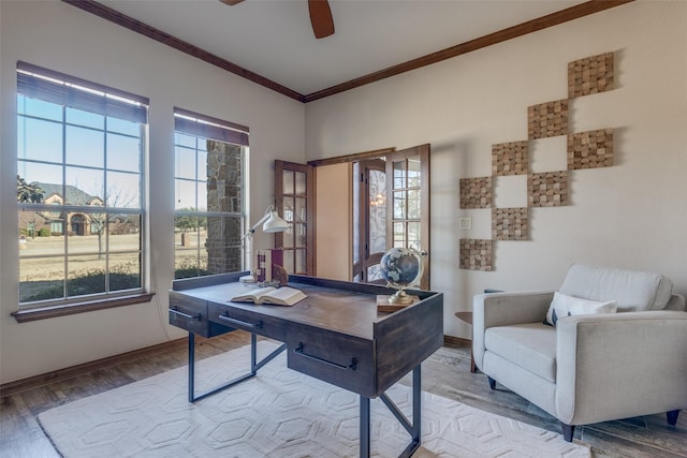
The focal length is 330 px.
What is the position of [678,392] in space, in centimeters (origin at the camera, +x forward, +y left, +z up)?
(185, -189, -92)

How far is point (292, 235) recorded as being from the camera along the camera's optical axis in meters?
4.40

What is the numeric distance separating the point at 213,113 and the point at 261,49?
32.9 inches

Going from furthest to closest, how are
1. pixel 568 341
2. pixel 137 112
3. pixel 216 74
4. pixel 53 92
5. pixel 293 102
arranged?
pixel 293 102 > pixel 216 74 > pixel 137 112 > pixel 53 92 > pixel 568 341

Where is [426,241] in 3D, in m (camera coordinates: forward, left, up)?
(3.35, -0.85, -0.13)

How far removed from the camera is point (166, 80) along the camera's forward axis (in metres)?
3.17

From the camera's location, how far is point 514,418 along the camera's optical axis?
202 centimetres

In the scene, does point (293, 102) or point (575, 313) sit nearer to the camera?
point (575, 313)

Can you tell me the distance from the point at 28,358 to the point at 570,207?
4394 millimetres

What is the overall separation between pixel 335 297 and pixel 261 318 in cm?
50

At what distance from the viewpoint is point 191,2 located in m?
2.64

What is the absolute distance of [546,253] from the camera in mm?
2879

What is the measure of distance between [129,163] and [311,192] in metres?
2.17

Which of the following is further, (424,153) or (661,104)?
(424,153)

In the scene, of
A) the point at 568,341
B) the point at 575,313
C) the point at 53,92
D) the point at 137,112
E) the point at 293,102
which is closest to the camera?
the point at 568,341

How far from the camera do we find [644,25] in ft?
8.14

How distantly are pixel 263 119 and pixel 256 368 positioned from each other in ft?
9.47

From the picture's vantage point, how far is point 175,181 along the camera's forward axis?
10.8ft

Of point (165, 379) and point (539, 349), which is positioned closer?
point (539, 349)

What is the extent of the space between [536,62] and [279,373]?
11.4 feet

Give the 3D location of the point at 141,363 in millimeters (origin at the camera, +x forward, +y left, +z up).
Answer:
(2850, 1759, -1167)

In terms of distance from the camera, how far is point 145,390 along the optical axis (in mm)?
2361

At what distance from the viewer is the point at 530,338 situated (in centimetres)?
209
